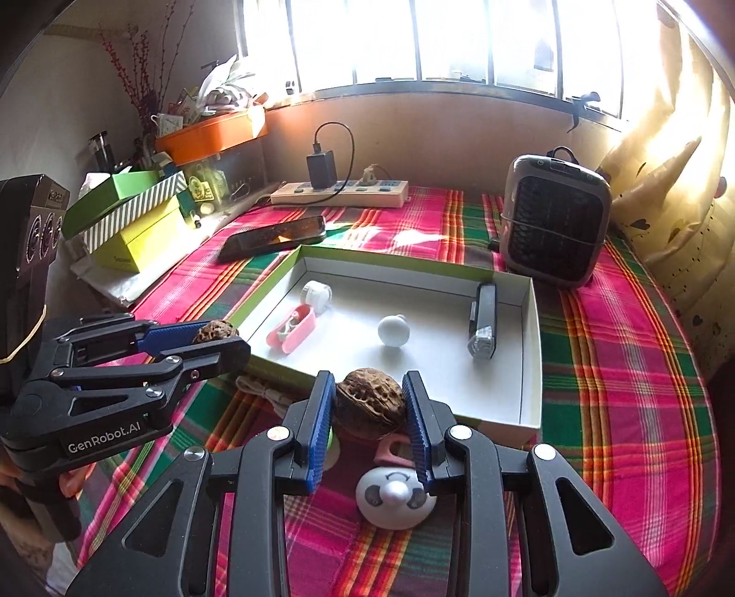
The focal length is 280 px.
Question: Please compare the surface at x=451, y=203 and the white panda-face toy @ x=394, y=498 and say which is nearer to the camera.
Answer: the white panda-face toy @ x=394, y=498

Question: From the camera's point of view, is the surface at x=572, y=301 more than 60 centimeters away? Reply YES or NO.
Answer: NO

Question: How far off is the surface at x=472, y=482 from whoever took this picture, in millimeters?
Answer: roughly 56 millimeters

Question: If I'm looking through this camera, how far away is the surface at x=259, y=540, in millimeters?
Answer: roughly 40 millimeters

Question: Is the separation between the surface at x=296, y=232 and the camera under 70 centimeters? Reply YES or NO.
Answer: YES

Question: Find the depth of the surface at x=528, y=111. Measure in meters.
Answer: roughly 0.359 meters

